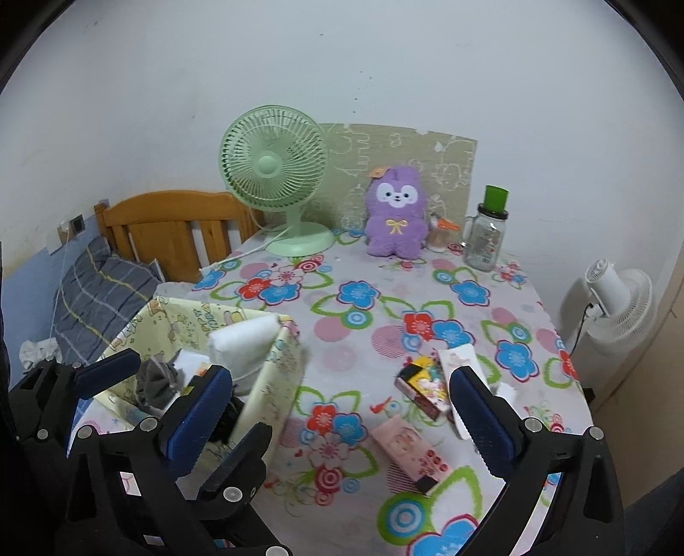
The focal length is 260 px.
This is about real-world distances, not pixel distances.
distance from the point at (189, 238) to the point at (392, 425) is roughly 87 cm
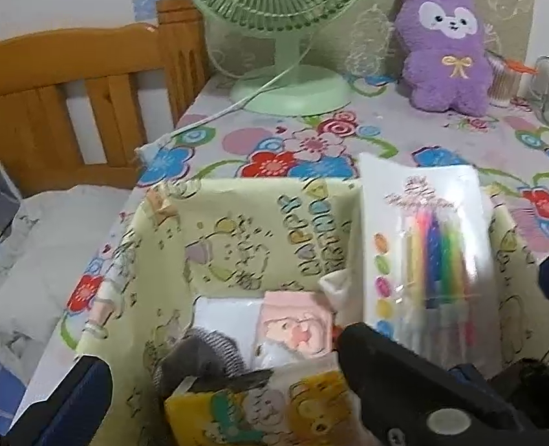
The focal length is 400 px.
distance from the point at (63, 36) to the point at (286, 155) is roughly 49 cm
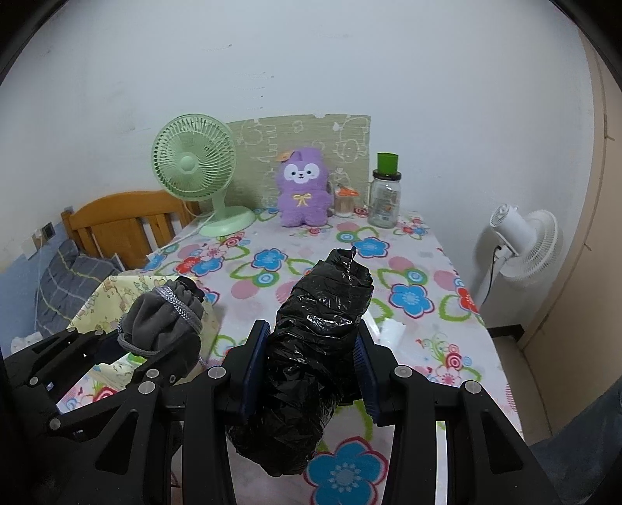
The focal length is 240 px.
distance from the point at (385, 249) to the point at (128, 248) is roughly 102 cm
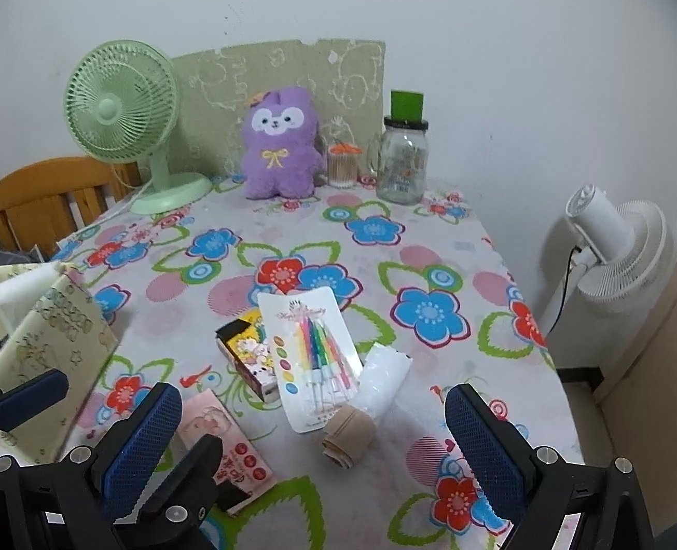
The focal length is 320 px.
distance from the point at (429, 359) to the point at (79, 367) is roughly 30 cm
